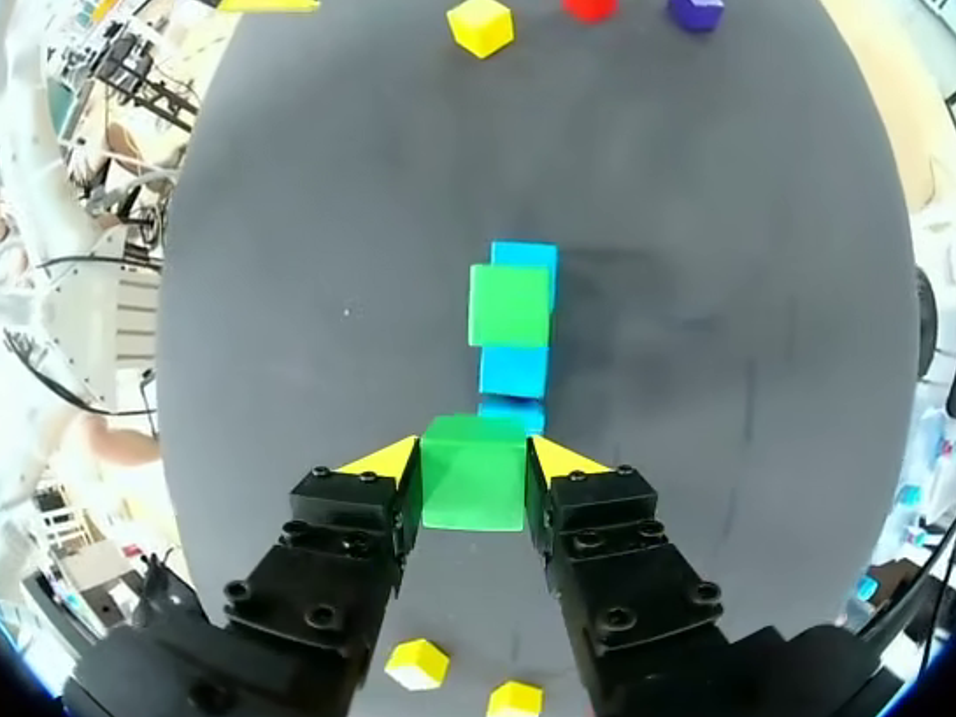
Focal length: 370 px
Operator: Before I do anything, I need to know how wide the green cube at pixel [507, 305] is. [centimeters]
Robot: Close to 2.9 centimeters.
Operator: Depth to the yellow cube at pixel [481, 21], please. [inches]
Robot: Maybe 7.1 inches.
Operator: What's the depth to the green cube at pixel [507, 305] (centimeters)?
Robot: Approximately 13.7 centimeters.
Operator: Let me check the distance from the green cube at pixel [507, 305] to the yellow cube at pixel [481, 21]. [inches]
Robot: Close to 7.1 inches.
